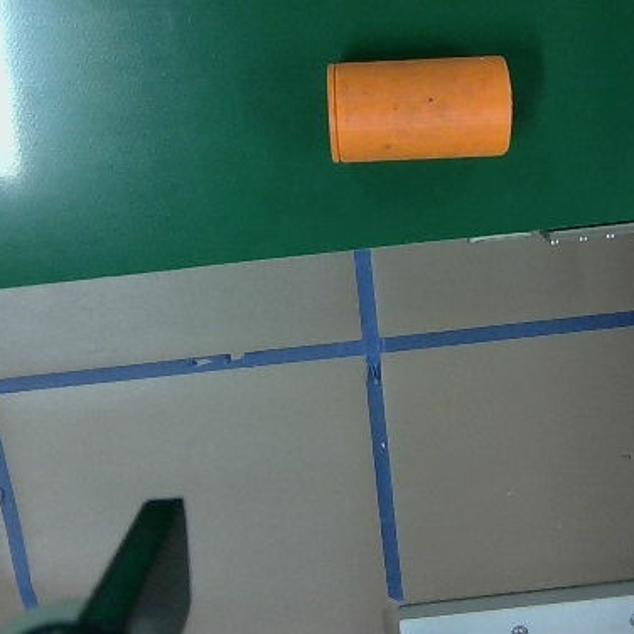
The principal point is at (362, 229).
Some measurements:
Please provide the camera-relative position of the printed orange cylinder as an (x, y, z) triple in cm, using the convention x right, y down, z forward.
(3.4, -5.4, 34.6)

